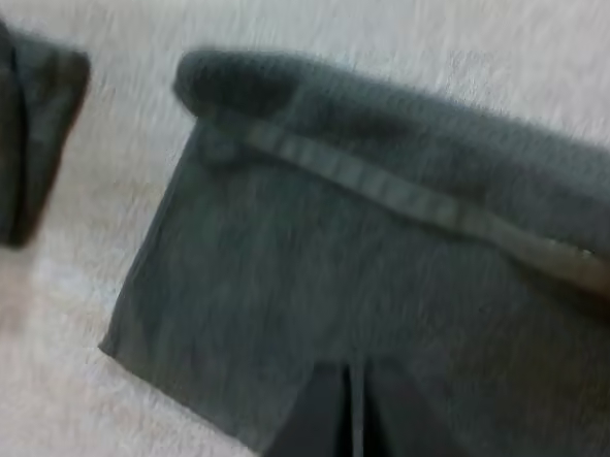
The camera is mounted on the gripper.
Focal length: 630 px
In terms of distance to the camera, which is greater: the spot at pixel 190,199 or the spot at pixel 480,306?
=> the spot at pixel 190,199
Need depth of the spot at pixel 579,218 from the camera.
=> 29.8 cm
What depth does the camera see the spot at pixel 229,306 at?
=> 35.4 cm
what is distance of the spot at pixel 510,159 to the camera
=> 32.1 cm
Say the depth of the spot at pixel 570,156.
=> 30.9 cm
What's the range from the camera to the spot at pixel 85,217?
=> 41.3 cm
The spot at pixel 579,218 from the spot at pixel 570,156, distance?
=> 3.3 cm
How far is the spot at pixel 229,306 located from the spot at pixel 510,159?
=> 17.1 cm
